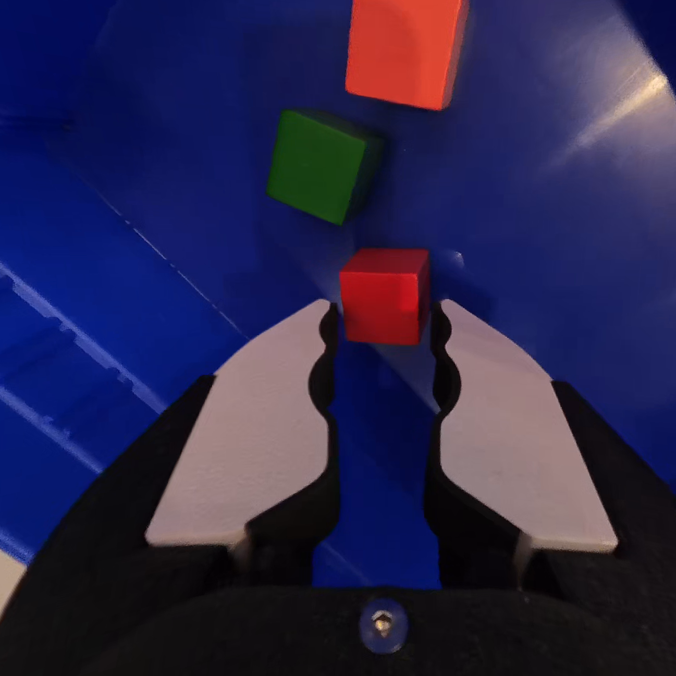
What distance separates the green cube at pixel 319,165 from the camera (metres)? Around 0.118 m.
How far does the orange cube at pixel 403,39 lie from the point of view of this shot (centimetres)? Maybe 9.7 cm.
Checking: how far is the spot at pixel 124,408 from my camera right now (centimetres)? Approximately 14.7 cm.
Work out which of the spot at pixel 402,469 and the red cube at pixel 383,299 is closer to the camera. It looks like the red cube at pixel 383,299 is nearer.
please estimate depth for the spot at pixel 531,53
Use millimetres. Its depth is about 109 mm.
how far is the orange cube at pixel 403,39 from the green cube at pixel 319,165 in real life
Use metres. About 0.037 m apart.
